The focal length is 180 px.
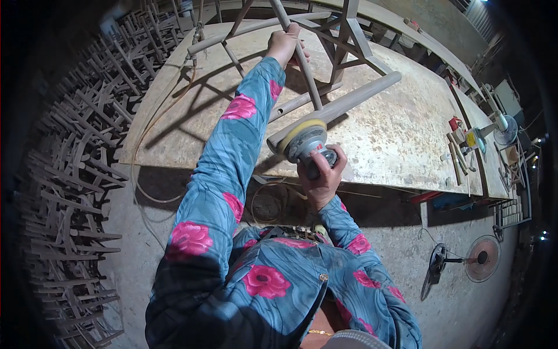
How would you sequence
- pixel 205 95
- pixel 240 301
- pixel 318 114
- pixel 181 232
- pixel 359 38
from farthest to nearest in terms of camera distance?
pixel 205 95 → pixel 359 38 → pixel 318 114 → pixel 181 232 → pixel 240 301

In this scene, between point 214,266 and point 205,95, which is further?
point 205,95

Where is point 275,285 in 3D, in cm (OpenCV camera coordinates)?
(-0.3, 12.2, 18.0)

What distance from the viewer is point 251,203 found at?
1224 mm

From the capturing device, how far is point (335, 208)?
36.4cm

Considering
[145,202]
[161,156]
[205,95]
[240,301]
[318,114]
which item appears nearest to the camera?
[240,301]

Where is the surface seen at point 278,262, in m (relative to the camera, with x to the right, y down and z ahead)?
(0.001, 0.114, 0.228)

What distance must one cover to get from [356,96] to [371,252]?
378 millimetres

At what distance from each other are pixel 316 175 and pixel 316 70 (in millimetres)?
728

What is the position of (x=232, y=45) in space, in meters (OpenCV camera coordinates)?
(-0.267, -0.778, 0.810)

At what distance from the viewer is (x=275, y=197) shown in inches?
52.97

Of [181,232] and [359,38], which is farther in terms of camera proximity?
[359,38]

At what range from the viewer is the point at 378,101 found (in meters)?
0.76

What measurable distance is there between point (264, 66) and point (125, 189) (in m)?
1.74

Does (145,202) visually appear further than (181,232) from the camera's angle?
Yes

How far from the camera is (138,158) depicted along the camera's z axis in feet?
1.96

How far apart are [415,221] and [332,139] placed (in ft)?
4.65

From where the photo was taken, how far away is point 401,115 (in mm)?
744

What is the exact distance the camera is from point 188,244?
0.520 ft

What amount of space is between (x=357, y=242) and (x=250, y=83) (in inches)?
14.59

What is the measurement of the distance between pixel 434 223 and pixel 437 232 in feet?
0.40

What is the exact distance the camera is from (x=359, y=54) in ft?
1.62

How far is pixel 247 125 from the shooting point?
243 mm
